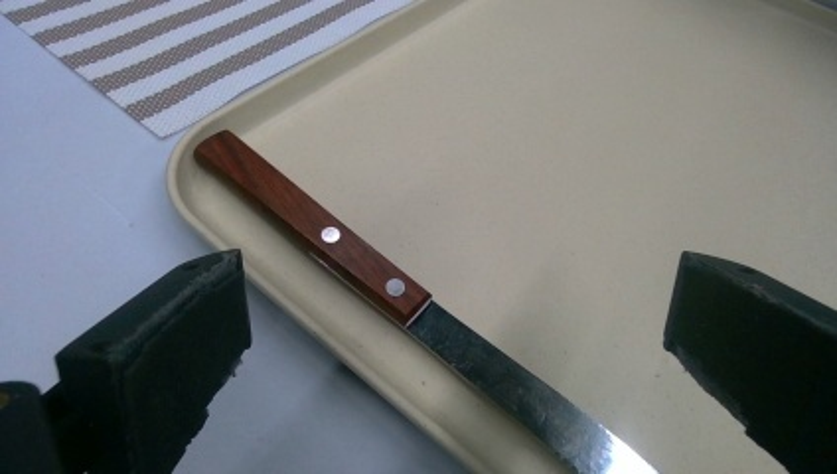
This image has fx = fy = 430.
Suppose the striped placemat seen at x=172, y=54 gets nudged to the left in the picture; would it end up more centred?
no
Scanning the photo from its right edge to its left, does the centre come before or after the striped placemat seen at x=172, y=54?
before
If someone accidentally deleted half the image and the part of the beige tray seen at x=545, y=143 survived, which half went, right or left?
left
